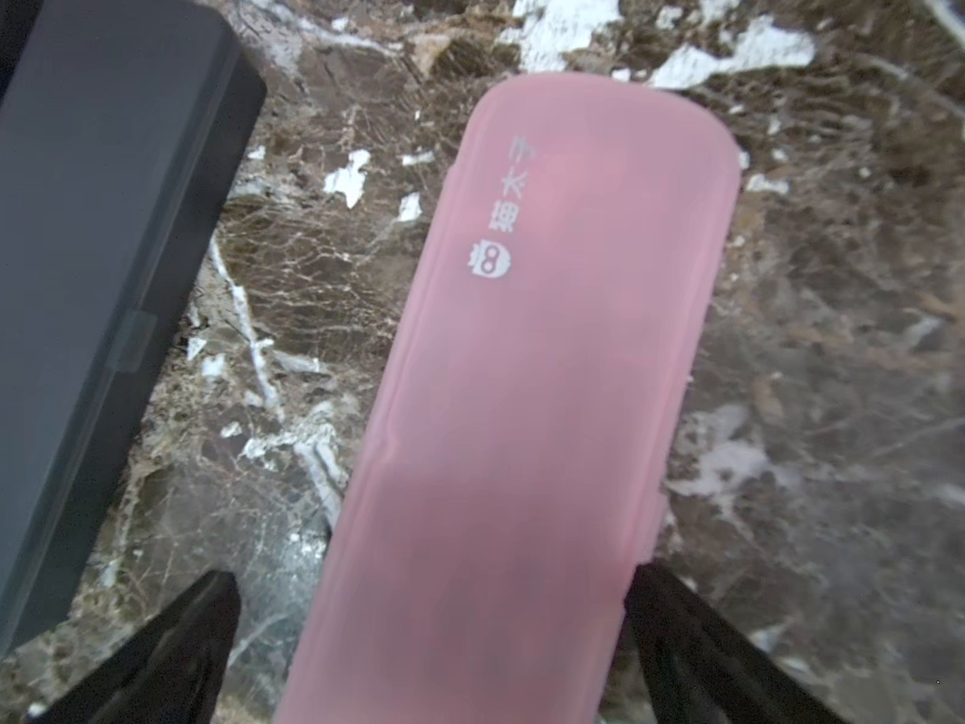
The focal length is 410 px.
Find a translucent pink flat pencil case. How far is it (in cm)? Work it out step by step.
Pixel: (540, 376)
Edges: (382, 380), (665, 469)
Size in the image = sqrt((665 - 382)**2 + (469 - 380)**2) = 297 px
Physical size ~ 7.5 cm
Depth = focal length * physical size / size in the image = 410 * 7.5 / 297 = 10.4 cm
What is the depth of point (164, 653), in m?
0.072
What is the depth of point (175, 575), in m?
0.134
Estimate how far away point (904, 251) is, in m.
0.112
